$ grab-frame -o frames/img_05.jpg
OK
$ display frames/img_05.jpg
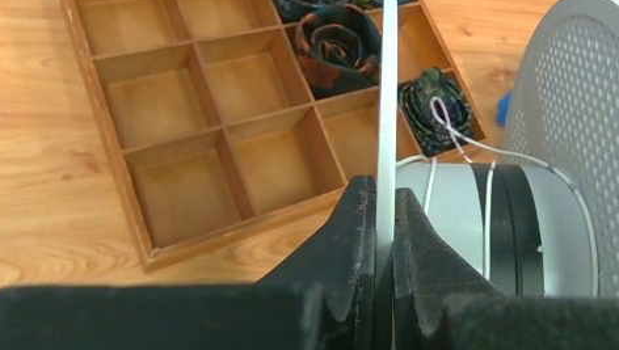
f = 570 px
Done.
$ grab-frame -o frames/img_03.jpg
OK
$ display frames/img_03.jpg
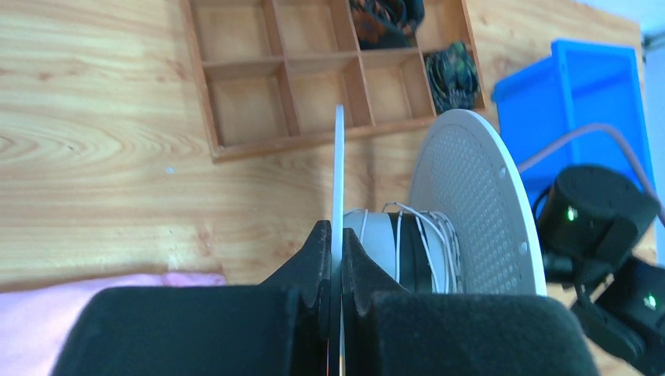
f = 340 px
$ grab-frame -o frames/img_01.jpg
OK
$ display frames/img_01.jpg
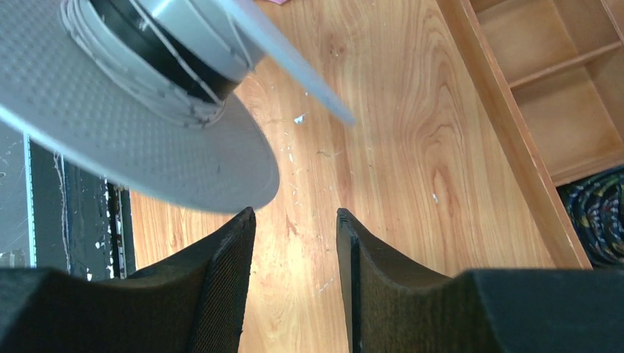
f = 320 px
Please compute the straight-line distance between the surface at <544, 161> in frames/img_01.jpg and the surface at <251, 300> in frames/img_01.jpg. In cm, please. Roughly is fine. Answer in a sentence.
The surface at <251, 300> in frames/img_01.jpg lies at a distance from the surface at <544, 161> in frames/img_01.jpg of about 32 cm.
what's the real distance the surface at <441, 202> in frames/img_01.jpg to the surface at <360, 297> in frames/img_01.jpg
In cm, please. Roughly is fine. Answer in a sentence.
The surface at <441, 202> in frames/img_01.jpg and the surface at <360, 297> in frames/img_01.jpg are 25 cm apart.
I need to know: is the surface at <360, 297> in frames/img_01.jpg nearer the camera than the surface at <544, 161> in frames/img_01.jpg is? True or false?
true
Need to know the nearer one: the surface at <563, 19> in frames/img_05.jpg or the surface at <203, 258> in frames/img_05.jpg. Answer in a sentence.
Of the surface at <563, 19> in frames/img_05.jpg and the surface at <203, 258> in frames/img_05.jpg, the lower depth value goes to the surface at <563, 19> in frames/img_05.jpg.
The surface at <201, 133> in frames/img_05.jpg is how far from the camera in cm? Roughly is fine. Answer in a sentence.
Measured from the camera, the surface at <201, 133> in frames/img_05.jpg is 48 cm away.
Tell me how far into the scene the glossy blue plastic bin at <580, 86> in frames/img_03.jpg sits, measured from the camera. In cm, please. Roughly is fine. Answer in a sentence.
The distance from the camera to the glossy blue plastic bin at <580, 86> in frames/img_03.jpg is 51 cm.
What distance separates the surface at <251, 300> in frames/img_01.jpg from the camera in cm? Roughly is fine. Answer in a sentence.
Seen from the camera, the surface at <251, 300> in frames/img_01.jpg lies at a depth of 35 cm.
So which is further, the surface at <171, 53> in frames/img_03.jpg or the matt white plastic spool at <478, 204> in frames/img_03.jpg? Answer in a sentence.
When the surface at <171, 53> in frames/img_03.jpg and the matt white plastic spool at <478, 204> in frames/img_03.jpg are compared by camera distance, the farther is the surface at <171, 53> in frames/img_03.jpg.
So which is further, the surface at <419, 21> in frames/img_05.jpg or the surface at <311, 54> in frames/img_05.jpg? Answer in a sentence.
Of the two, the surface at <419, 21> in frames/img_05.jpg and the surface at <311, 54> in frames/img_05.jpg, the farther is the surface at <419, 21> in frames/img_05.jpg.
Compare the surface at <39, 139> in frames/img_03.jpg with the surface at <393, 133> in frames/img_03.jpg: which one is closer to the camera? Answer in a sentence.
Between the surface at <39, 139> in frames/img_03.jpg and the surface at <393, 133> in frames/img_03.jpg, the one closer to the camera is the surface at <39, 139> in frames/img_03.jpg.
